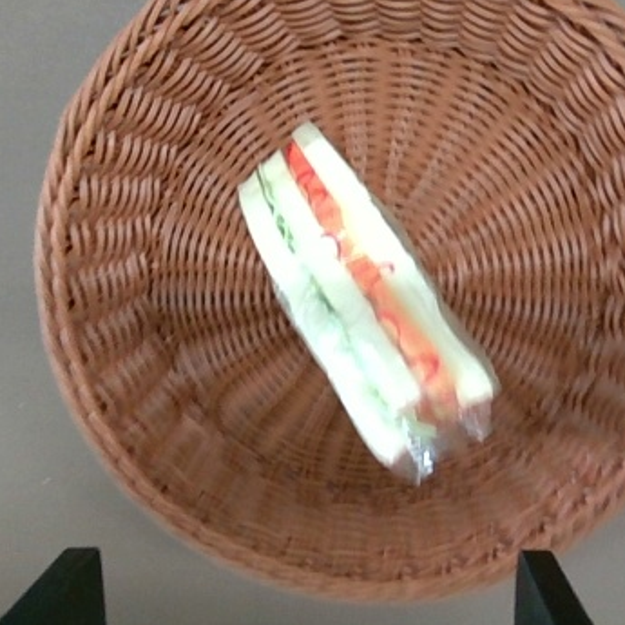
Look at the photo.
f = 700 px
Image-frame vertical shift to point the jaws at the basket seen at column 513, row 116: up
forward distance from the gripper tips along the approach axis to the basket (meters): 0.181
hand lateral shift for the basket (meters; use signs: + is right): 0.080
